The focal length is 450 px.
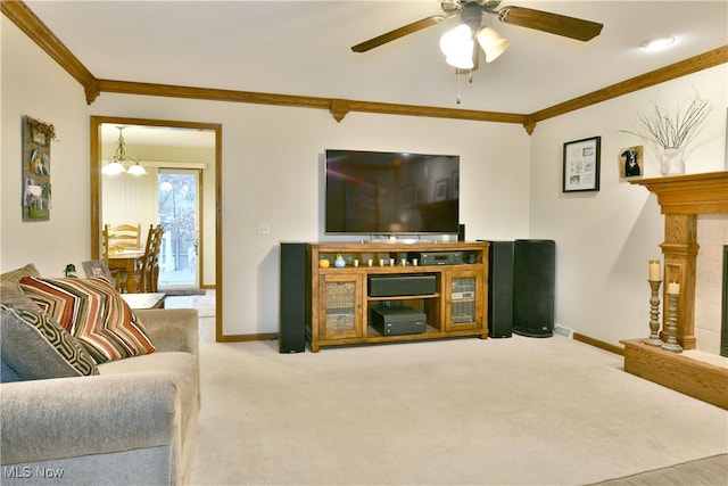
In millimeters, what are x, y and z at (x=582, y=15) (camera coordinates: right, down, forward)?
(1257, -1306, 2611)

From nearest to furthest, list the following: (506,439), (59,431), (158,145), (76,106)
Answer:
(59,431) → (506,439) → (76,106) → (158,145)

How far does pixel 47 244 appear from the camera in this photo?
3.00 metres

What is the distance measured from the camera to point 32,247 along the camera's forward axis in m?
2.76

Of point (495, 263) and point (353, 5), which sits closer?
point (353, 5)

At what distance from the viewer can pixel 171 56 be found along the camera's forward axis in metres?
3.29

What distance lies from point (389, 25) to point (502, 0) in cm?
68

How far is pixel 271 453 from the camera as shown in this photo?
220 centimetres

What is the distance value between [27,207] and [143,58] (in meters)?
1.39

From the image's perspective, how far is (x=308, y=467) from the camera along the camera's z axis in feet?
6.83

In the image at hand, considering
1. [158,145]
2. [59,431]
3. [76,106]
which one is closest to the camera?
[59,431]

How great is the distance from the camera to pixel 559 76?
372 cm

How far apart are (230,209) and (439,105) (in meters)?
2.34

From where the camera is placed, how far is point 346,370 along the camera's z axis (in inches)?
137

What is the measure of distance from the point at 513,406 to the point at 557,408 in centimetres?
27

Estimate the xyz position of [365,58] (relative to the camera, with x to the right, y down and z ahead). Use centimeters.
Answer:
(1, -134, 330)

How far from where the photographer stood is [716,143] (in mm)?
3178

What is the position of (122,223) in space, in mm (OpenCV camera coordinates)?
(-4011, -321, 7547)

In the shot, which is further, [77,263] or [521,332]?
[521,332]

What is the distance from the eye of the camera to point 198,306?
6078 mm

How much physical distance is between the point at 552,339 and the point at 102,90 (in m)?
4.71

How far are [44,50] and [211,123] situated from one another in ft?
4.63

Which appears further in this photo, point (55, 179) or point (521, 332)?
point (521, 332)
